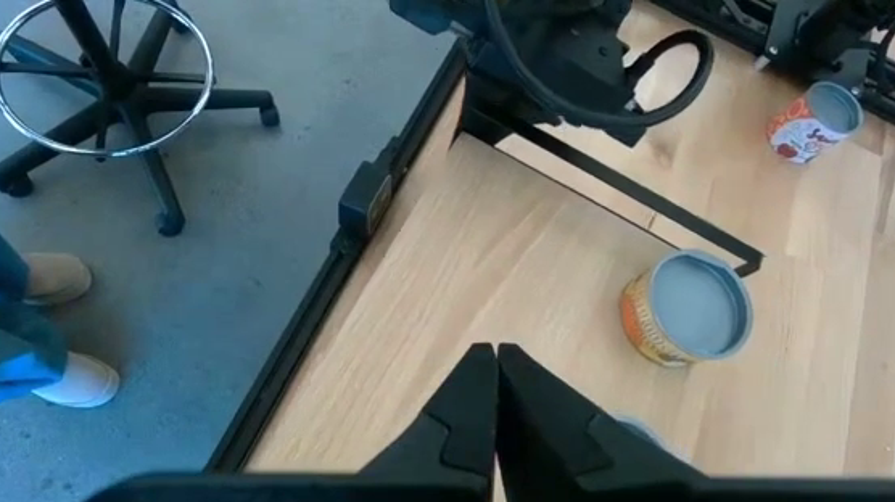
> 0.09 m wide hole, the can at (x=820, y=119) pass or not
Yep.
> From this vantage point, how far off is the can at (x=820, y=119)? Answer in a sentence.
From the viewpoint of this photo, the can at (x=820, y=119) is 0.533 m away.
